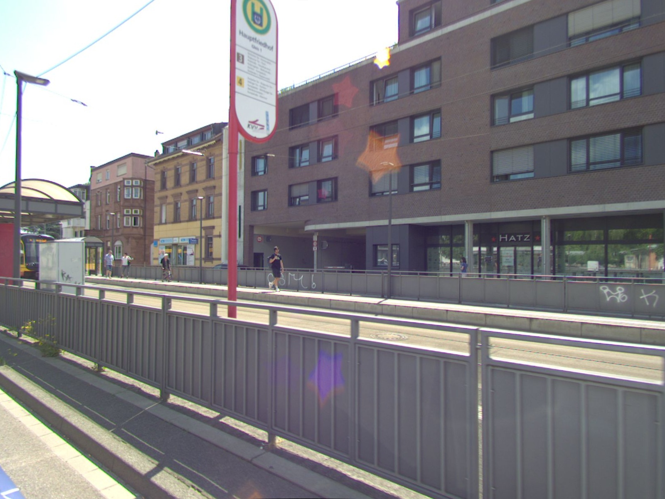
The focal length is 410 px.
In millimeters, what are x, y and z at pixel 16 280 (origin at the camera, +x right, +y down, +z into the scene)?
(-5727, 552, 7162)

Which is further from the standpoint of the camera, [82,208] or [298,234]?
[298,234]

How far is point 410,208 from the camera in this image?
2533cm

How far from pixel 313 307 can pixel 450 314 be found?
179 inches

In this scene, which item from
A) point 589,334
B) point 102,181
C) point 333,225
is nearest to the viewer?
point 589,334

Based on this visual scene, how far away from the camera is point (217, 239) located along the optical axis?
125 feet

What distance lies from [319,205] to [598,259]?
1672 cm

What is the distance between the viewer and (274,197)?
32.9 metres

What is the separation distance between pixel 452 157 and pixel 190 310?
56.1 feet

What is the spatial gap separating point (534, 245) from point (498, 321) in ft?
47.3

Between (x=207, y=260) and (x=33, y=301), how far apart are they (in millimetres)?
33819

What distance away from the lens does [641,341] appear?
8474 millimetres

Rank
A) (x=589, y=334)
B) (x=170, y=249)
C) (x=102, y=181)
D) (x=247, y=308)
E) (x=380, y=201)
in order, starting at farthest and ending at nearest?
(x=102, y=181) → (x=170, y=249) → (x=380, y=201) → (x=247, y=308) → (x=589, y=334)

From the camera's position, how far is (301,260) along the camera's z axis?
4023 centimetres

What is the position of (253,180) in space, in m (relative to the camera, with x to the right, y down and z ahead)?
(-6.73, -5.63, 34.65)

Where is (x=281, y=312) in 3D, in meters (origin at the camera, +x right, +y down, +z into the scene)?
(-1.52, 1.80, 12.05)

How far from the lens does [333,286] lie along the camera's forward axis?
16.4m

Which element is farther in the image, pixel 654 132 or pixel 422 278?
pixel 654 132

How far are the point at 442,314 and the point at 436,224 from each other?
622 inches

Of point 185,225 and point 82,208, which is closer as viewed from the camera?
point 82,208

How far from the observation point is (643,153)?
60.9 ft

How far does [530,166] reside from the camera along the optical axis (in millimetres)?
21253

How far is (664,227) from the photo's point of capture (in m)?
19.5
